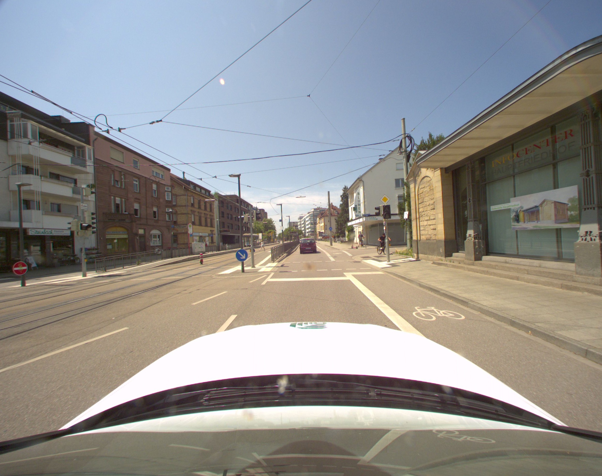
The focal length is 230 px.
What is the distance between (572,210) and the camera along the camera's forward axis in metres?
5.52

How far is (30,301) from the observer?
23.4ft

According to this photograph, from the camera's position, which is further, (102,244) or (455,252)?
(102,244)

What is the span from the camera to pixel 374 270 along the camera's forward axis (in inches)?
397

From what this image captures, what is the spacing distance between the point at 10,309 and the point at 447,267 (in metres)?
14.1

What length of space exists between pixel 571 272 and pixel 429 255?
19.3ft

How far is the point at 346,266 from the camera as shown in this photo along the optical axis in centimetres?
1194

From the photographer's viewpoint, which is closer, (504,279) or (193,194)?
(504,279)

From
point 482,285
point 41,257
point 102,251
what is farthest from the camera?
point 102,251

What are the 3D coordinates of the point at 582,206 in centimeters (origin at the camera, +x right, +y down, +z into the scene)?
(609, -65, 495)

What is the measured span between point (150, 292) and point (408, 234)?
14.3 meters

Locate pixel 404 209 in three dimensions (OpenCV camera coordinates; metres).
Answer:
(6.86, -1.87, 15.61)

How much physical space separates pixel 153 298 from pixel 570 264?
35.0 ft

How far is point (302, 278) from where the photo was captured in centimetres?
851

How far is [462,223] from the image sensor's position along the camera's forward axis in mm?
9660

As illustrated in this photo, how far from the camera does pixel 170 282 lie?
31.2ft

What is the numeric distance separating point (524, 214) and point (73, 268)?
3004 centimetres

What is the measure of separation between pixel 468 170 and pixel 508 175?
51.2 inches

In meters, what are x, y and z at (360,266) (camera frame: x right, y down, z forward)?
(2.84, 1.49, 11.56)

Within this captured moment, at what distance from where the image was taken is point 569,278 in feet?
16.9

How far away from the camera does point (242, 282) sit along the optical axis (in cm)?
808

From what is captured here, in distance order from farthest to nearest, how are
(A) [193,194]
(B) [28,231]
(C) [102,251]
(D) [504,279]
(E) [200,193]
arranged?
(E) [200,193] → (A) [193,194] → (C) [102,251] → (B) [28,231] → (D) [504,279]

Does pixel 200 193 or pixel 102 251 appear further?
pixel 200 193
